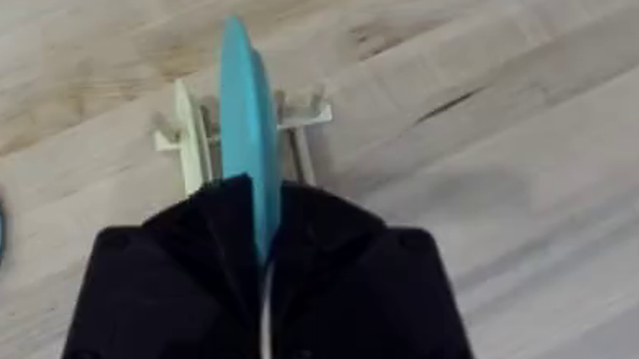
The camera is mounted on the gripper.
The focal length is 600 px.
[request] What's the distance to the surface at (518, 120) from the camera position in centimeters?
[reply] Close to 44.8 centimetres.
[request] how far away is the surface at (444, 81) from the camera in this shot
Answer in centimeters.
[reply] It's roughly 44.9 centimetres from the lens.
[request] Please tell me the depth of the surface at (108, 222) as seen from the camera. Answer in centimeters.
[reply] The surface at (108, 222) sits about 41.4 centimetres away.
